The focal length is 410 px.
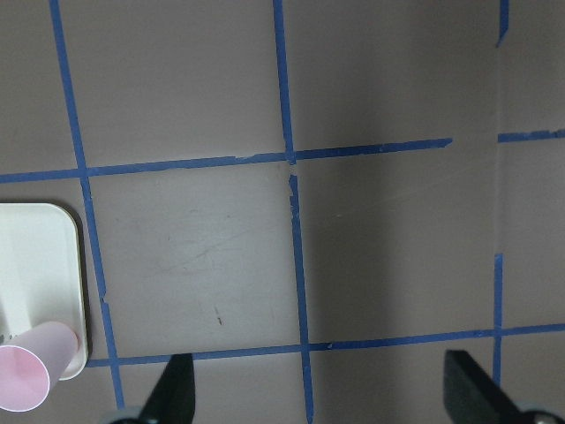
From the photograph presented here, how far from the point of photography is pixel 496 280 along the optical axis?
1.639 feet

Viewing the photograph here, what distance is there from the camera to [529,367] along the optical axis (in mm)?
521

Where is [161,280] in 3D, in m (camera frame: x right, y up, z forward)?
(-0.149, -0.081, 0.497)

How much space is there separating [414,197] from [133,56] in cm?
35.5

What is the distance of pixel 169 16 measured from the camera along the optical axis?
44.4 cm

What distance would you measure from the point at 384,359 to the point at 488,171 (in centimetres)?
26.2

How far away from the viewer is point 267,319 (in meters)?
0.507

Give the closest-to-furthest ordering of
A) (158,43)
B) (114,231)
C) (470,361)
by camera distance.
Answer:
(470,361), (158,43), (114,231)

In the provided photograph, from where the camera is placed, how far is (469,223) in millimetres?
487

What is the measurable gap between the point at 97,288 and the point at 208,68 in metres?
0.293

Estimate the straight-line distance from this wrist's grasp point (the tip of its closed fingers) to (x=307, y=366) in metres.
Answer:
0.384

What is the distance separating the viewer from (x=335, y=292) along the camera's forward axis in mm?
501

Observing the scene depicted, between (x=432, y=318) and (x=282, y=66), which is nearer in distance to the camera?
(x=282, y=66)

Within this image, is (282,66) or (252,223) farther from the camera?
(252,223)

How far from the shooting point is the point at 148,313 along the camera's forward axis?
50.5cm

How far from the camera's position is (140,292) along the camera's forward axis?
50.0 cm

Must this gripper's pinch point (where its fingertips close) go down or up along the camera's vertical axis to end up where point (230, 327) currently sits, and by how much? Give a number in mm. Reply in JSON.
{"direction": "down", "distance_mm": 84}

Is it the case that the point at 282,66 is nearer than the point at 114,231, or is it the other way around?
the point at 282,66

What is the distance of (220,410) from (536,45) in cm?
57.5

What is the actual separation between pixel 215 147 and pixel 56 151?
18.3 cm

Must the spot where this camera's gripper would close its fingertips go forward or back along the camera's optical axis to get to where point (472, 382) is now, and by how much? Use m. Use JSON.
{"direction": "back", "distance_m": 0.038}

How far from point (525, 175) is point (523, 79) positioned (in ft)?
0.357

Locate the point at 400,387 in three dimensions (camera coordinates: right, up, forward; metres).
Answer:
(0.148, -0.223, 0.524)

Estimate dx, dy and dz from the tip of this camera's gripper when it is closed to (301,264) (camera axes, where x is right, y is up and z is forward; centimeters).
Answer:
(0.8, -0.4, 33.4)

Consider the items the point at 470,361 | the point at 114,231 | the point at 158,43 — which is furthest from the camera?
the point at 114,231

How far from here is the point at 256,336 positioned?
1.676 feet

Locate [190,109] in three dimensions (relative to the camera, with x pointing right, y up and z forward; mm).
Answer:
(-107, 118, 461)
